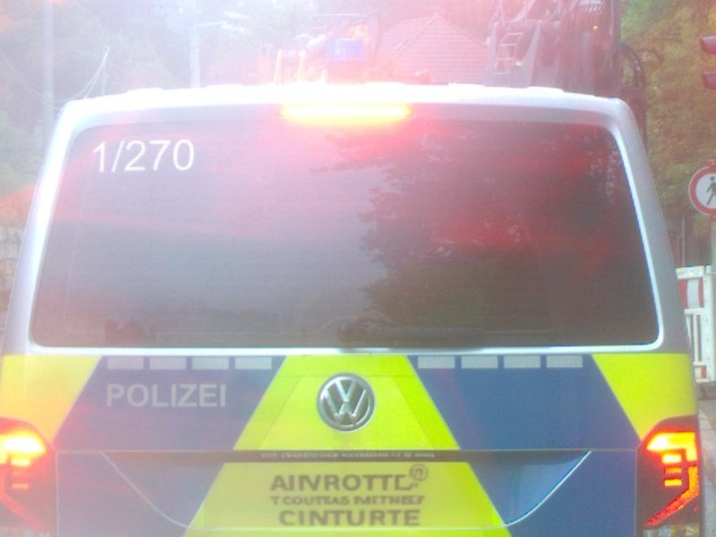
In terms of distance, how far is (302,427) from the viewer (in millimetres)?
7013

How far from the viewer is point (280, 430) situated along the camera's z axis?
6.99 metres

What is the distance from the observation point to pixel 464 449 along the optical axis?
6980 millimetres

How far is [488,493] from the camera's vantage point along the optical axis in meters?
7.01

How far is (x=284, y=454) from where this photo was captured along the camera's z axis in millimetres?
6992

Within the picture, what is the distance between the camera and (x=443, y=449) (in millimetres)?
6985

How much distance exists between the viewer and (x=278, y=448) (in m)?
7.00

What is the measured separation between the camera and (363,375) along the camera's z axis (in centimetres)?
700
